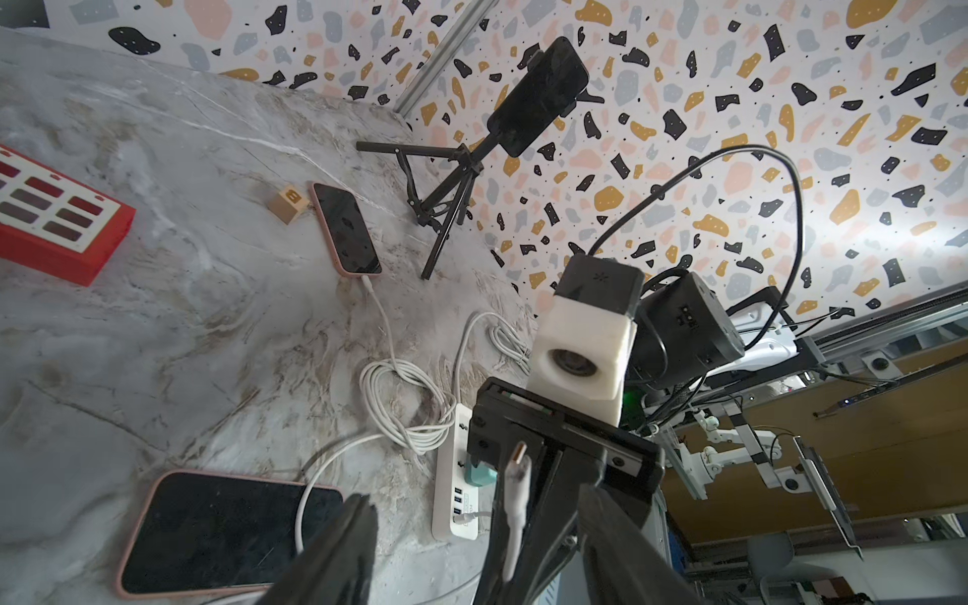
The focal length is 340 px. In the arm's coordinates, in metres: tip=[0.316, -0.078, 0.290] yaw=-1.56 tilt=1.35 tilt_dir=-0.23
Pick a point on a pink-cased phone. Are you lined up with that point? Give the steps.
Pink-cased phone: pixel (250, 587)
Going straight down, the gripper lands at: (185, 603)
Offset right in the image: about 0.035 m
Offset up in the image: about 0.011 m
Image right, in the arm's axes = (cos(yaw), sin(yaw)) = (cos(-1.56), sin(-1.56)) = (0.011, -1.000)
Image up, in the arm's axes = (-sin(yaw), cos(yaw)) = (1.000, 0.011)
Move = offset right * image right + offset up * image up = 0.035 * (0.011, -1.000) + 0.011 * (1.000, 0.011) = (0.011, -0.035) m
Goal = tip + move = (0.316, -0.078) + (0.011, -0.035) = (0.327, -0.113) m
Distance to move = sqrt(0.011^2 + (-0.035)^2) = 0.037 m
Lined up (within 0.02 m)? 0.037 >= 0.02, so no
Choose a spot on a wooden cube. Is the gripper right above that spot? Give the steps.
Wooden cube: pixel (290, 202)
Going straight down, the gripper lands at: (185, 603)
Offset right in the image: about -0.085 m (measured parallel to the ground, though from here the point appears right of the landing spot)
Offset up in the image: about 0.359 m
Image right, in the arm's axes = (cos(yaw), sin(yaw)) = (cos(-1.56), sin(-1.56)) = (0.011, -1.000)
Image up, in the arm's axes = (-sin(yaw), cos(yaw)) = (1.000, 0.011)
Move = offset right * image right + offset up * image up = -0.085 * (0.011, -1.000) + 0.359 * (1.000, 0.011) = (0.358, 0.089) m
Goal = tip + move = (0.316, -0.078) + (0.358, 0.089) = (0.674, 0.011) m
Distance to move = sqrt(0.358^2 + 0.089^2) = 0.369 m
Lined up (within 0.02 m)? 0.369 >= 0.02, so no
